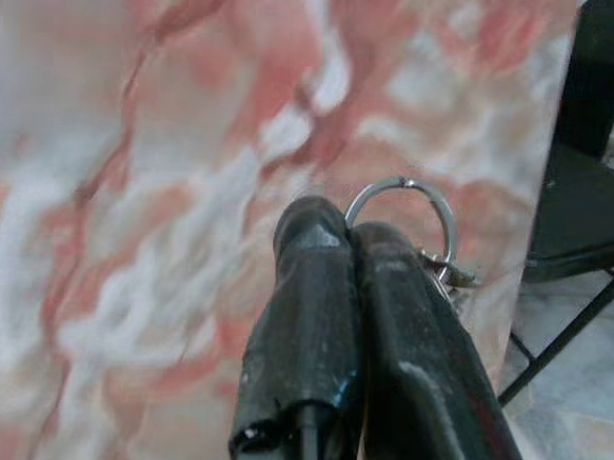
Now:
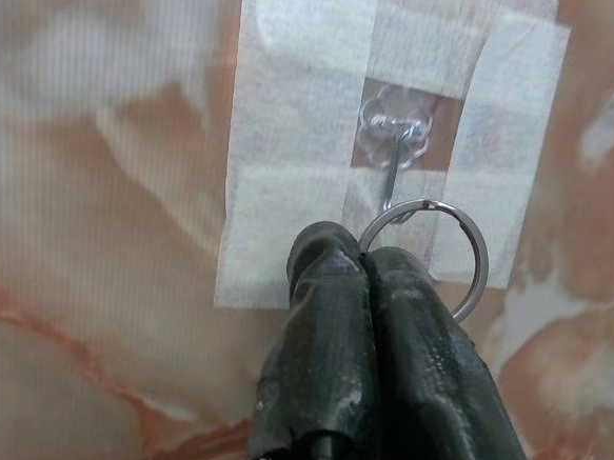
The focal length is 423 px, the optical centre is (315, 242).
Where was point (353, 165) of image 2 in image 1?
out of view
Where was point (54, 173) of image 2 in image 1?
out of view
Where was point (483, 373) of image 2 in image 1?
on the gripper
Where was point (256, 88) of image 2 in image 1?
out of view
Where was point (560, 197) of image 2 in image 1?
out of view
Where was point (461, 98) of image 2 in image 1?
out of view
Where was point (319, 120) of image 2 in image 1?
out of view
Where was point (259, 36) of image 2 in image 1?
out of view
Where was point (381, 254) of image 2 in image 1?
on the gripper
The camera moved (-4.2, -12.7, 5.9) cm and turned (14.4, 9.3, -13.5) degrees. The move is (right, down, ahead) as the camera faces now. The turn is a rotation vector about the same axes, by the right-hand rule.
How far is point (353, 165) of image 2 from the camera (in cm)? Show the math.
In image 1: out of view, so can't triangulate
Depth by eye ≈ 12.1 cm
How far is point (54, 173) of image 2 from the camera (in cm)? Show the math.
In image 1: out of view, so can't triangulate
Depth by eye ≈ 10.0 cm
